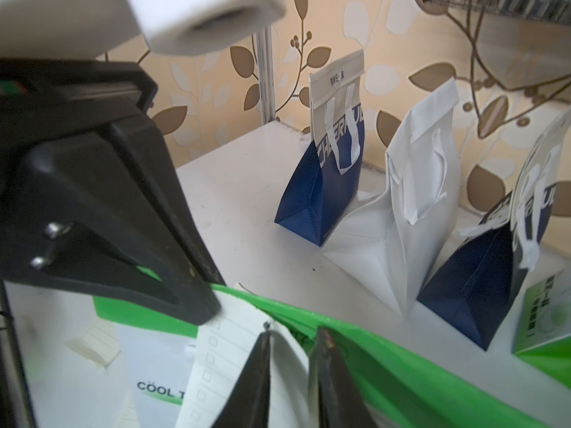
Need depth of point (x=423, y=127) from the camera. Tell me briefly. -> Maybe 315 millimetres.
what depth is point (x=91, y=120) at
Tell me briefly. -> That's 89 millimetres.
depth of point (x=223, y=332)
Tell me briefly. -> 113 millimetres, roughly.
